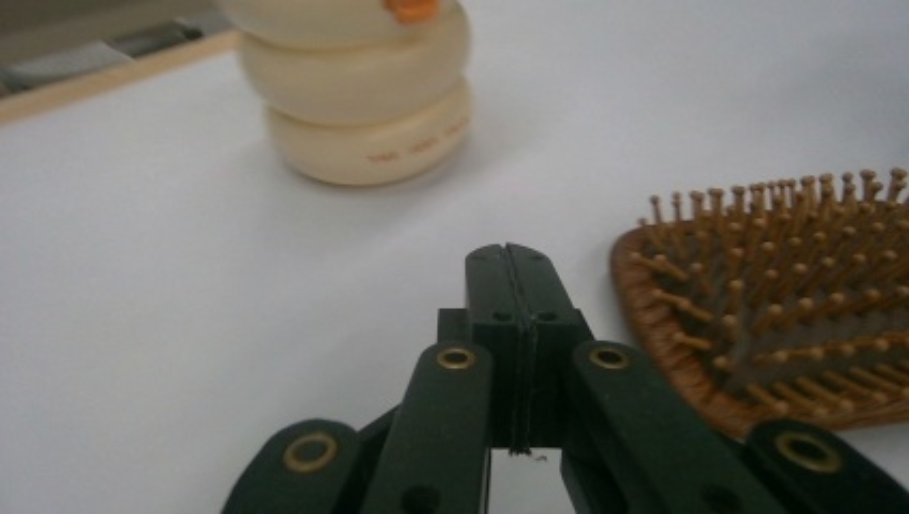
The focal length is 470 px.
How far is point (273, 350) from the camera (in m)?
0.16
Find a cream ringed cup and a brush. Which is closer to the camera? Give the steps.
Cream ringed cup: at (359, 97), depth ≈ 18.1 cm
Brush: at (772, 322), depth ≈ 14.2 cm
Depths: 14.2 < 18.1
Answer: brush
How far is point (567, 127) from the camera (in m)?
0.25
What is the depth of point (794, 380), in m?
0.13
